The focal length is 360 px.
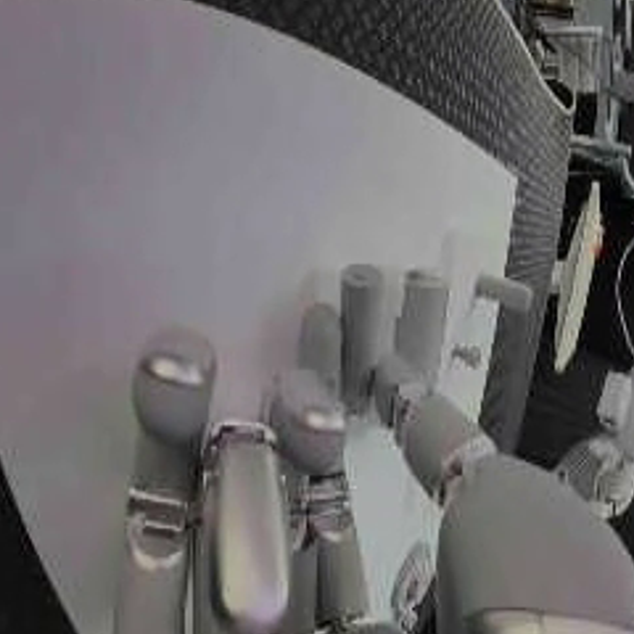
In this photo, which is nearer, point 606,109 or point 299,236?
point 299,236

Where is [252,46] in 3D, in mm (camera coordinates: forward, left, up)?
(104, 22, 69)

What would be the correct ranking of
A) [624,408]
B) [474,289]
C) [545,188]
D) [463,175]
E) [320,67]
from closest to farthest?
[320,67] < [463,175] < [474,289] < [624,408] < [545,188]

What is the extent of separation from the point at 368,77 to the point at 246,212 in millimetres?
76

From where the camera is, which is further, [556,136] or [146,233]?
[556,136]

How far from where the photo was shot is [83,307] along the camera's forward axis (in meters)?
0.082

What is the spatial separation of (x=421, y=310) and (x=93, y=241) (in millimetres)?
124

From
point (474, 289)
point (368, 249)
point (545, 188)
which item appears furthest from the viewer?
point (545, 188)

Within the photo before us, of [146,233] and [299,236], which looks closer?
[146,233]

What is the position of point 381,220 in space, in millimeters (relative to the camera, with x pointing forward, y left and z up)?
(163, -29, 36)

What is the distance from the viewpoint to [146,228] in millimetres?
92

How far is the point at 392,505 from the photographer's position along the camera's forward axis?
22.7 cm

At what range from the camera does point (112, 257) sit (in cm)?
8.6

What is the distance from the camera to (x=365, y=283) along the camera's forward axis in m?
0.126

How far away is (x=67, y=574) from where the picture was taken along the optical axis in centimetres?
8.1

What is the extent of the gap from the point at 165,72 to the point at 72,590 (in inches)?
4.75

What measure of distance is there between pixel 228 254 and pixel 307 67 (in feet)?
0.200

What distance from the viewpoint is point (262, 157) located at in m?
0.114

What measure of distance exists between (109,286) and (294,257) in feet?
0.209

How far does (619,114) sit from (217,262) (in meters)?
1.359

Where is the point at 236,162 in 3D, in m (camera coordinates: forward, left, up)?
(0.108, 0.025, 0.038)

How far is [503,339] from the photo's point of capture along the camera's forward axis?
37.5 centimetres

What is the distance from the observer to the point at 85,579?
0.280 feet
